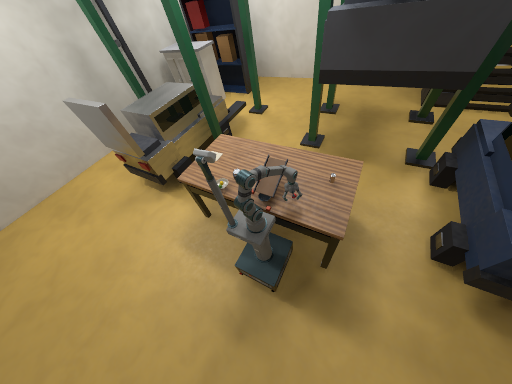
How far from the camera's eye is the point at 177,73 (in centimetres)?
476.7

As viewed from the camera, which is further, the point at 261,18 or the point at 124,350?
the point at 261,18

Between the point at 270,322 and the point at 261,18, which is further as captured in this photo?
the point at 261,18

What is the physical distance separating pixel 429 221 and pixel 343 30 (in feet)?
7.729

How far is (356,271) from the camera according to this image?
1998 mm

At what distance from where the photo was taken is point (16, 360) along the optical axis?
1956mm

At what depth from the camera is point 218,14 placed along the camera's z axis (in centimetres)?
443.8

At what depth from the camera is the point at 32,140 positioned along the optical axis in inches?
128.75

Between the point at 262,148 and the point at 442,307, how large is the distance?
2.350 m

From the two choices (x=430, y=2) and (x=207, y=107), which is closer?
(x=430, y=2)

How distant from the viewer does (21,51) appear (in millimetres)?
2916

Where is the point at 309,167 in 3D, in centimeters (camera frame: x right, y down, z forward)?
(55.4, -25.4, 190.5)

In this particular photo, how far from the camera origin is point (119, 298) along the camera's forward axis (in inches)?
86.57

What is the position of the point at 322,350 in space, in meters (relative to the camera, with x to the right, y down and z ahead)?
(0.594, 1.416, 1.644)

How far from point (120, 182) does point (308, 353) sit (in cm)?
401.1

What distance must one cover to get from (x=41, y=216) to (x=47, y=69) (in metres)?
2.581

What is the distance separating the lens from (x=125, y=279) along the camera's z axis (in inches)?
91.97

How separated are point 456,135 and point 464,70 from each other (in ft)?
6.327

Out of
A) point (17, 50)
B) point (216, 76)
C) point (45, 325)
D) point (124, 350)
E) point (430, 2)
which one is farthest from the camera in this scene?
point (216, 76)

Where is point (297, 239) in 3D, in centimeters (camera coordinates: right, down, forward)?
(52.4, 60.0, 232.4)

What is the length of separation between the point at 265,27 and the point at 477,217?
5875mm

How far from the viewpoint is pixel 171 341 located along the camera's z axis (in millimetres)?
1855

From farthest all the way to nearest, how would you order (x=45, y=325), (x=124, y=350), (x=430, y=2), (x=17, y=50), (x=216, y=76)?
(x=216, y=76) → (x=17, y=50) → (x=45, y=325) → (x=124, y=350) → (x=430, y=2)
